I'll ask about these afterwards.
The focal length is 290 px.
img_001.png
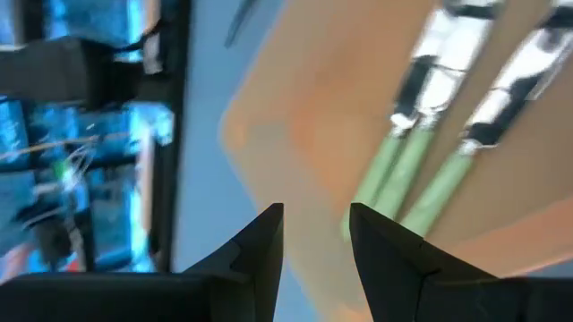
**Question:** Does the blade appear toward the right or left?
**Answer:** right

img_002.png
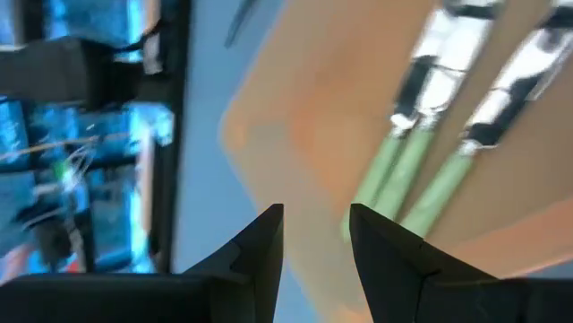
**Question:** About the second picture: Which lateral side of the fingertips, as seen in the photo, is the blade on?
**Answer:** right

